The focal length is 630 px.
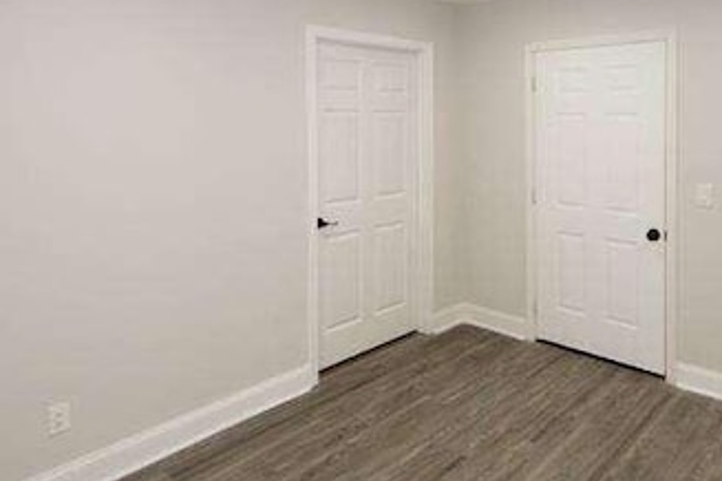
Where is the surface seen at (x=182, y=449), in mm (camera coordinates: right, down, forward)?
(-857, 1045, 3407)

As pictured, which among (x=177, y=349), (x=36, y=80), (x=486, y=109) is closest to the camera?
(x=36, y=80)

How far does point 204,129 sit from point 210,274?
75 centimetres

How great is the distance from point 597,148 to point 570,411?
1.68 m

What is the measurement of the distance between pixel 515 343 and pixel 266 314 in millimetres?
1832

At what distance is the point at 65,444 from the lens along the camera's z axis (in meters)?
3.07

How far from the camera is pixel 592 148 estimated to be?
3.92 m

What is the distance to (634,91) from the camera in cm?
364

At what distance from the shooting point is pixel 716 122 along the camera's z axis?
327 cm

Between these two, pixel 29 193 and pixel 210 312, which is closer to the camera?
pixel 29 193

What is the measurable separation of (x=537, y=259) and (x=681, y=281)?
108 cm

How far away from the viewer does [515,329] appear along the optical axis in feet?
15.1

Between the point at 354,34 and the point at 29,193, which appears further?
the point at 354,34

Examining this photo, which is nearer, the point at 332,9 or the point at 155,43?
the point at 155,43

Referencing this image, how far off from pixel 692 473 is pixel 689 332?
107cm

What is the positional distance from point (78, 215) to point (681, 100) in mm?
3176

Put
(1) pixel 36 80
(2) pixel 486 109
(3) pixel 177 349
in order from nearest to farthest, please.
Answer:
1. (1) pixel 36 80
2. (3) pixel 177 349
3. (2) pixel 486 109

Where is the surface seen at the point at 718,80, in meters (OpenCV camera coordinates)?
(2.02, -0.91, 3.24)

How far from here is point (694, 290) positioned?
11.4ft

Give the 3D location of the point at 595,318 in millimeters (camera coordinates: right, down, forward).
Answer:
(1592, 533, 4061)

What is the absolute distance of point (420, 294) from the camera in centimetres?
475

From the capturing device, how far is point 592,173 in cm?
395

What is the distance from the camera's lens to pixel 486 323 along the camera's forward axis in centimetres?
482
